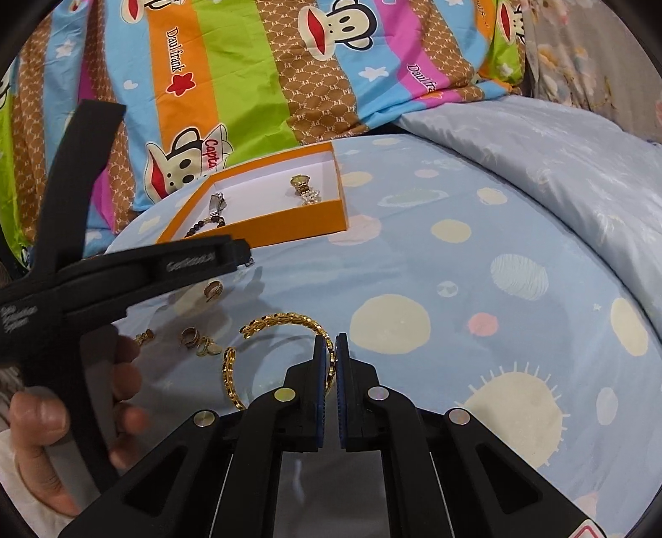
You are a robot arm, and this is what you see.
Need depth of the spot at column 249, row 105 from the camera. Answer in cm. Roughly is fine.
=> Around 44 centimetres.
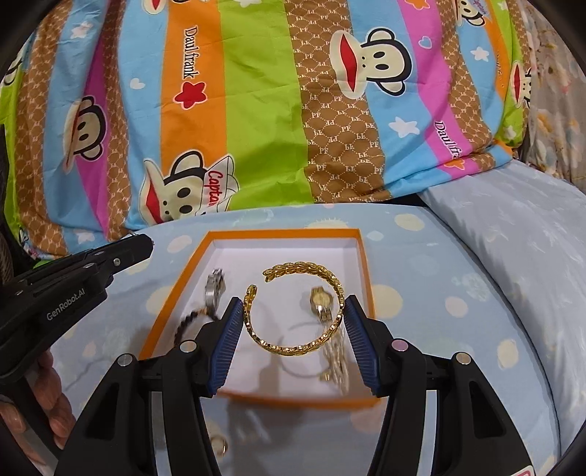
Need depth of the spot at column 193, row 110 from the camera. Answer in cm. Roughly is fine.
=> Around 35 centimetres.
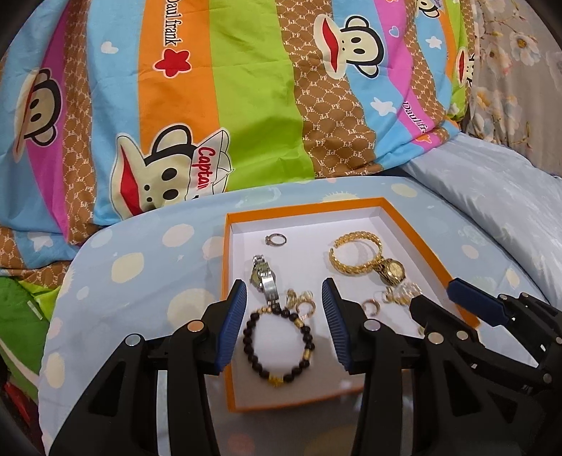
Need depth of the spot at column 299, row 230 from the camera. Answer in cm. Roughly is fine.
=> Around 27 centimetres.
